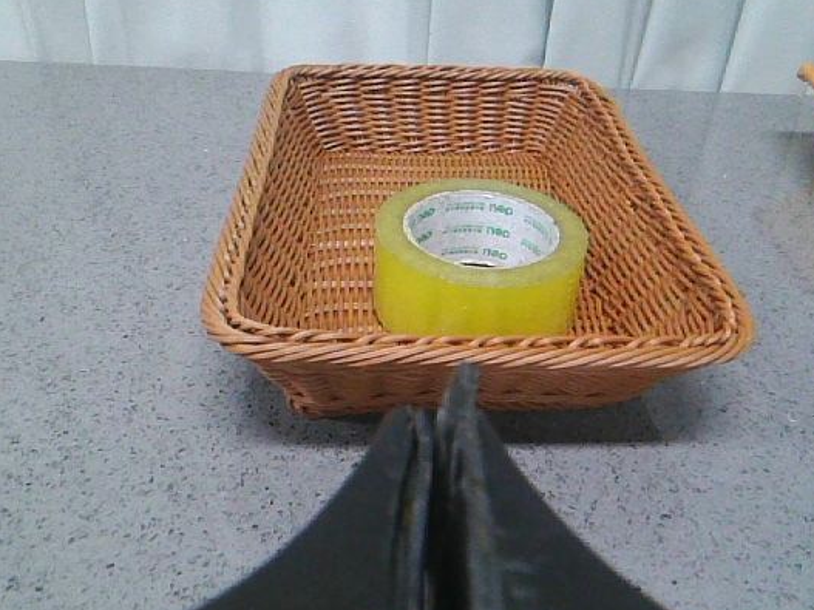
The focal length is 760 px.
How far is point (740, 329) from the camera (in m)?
0.332
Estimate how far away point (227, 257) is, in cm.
35.0
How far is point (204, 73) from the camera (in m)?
0.731
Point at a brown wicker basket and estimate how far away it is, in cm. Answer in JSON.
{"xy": [301, 349], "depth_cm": 29.8}
